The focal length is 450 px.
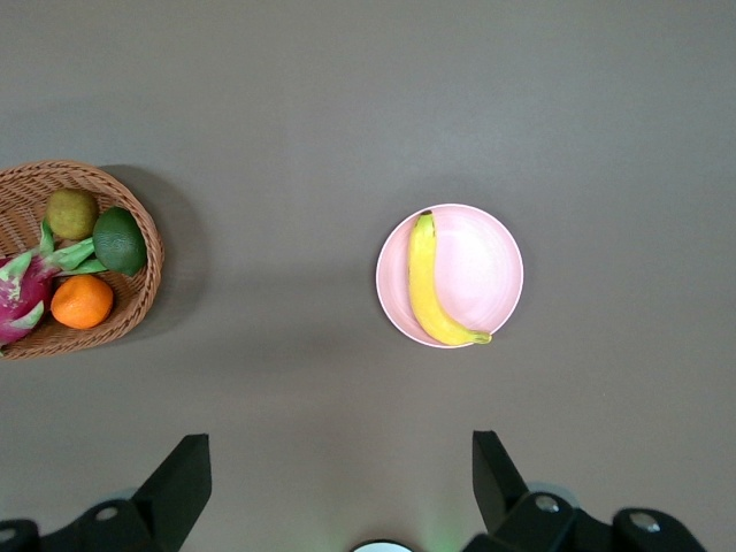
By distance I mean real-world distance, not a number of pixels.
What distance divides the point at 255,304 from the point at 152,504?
1.778 feet

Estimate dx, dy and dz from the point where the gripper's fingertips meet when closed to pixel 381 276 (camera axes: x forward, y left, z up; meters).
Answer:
(0.443, -0.025, 0.061)

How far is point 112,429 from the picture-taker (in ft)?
2.259

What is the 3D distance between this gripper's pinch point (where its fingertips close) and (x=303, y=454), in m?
0.570

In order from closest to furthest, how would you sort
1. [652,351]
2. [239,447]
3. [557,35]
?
1. [557,35]
2. [652,351]
3. [239,447]

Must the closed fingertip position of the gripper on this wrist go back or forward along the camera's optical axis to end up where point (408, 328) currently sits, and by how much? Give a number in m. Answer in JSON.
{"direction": "forward", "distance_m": 0.457}

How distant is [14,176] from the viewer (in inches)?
22.04

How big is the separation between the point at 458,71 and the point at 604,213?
273 millimetres

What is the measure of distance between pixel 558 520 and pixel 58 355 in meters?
0.772

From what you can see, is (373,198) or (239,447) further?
(239,447)

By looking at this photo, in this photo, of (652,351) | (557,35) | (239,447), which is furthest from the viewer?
(239,447)

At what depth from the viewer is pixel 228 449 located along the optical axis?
0.687 metres

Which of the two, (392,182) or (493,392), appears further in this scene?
(493,392)

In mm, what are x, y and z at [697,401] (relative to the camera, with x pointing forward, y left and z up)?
(645, -478, -182)

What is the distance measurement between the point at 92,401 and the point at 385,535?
504 mm

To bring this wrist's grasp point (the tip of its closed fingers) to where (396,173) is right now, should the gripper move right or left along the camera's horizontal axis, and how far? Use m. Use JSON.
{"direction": "right", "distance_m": 0.045}

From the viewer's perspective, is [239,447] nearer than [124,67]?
No

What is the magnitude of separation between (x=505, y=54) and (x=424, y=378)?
455 millimetres

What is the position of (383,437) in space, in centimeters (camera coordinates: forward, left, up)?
(67.4, -2.0, -24.2)

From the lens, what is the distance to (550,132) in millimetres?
586

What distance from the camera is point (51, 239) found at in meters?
0.593

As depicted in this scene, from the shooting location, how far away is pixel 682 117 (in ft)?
1.889

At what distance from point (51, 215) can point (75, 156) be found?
9.7 centimetres

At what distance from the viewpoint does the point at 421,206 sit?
61.0 cm

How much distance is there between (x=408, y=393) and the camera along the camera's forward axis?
0.659 metres

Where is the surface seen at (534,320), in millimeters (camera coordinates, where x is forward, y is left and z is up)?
(632, -233, -60)

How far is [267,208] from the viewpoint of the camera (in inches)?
24.34
